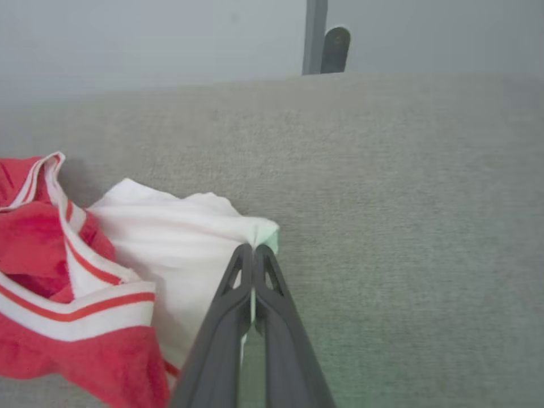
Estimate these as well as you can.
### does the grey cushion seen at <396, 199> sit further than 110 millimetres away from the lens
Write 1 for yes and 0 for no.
1

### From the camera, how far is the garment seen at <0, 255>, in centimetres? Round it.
13 centimetres

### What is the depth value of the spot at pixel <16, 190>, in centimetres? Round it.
17 centimetres

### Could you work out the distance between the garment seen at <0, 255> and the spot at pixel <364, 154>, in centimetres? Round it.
24 centimetres

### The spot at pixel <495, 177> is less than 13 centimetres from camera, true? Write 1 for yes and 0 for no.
0

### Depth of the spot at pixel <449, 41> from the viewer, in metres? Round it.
0.51 metres

